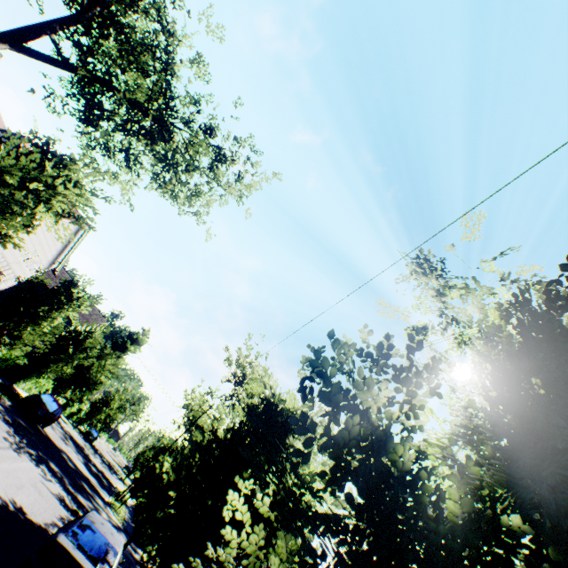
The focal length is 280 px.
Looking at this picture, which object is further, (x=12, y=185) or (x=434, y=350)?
(x=434, y=350)

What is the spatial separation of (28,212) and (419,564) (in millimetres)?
10759

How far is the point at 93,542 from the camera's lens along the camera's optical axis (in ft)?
23.1

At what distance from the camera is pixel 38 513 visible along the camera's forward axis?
10180mm

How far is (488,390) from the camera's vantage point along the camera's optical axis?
6.28 ft

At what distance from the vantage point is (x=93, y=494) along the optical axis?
2041 centimetres

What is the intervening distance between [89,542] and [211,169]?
16.6 meters

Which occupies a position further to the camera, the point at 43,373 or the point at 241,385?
the point at 241,385

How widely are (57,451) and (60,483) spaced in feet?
21.3

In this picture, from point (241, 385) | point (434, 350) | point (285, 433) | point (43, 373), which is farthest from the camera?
point (241, 385)

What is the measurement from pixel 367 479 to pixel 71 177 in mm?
12114

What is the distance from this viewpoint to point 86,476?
23.2 m

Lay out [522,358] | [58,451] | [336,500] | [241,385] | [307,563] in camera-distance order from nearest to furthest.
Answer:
[307,563], [522,358], [336,500], [58,451], [241,385]

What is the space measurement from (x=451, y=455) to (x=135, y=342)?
48.9 meters

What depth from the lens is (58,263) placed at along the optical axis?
3253cm

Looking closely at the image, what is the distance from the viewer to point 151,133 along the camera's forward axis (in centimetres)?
1270

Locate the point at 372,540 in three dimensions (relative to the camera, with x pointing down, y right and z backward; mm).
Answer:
(1071, 370, -1188)

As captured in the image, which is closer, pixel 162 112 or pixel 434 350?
pixel 434 350

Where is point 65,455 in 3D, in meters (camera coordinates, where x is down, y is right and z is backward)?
(12.96, -16.51, -21.44)

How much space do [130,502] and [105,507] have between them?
20.2m

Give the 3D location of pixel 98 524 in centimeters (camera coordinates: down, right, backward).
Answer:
(641, -496, -758)

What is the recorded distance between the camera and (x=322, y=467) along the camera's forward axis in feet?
19.8

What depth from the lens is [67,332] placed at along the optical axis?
2056 cm
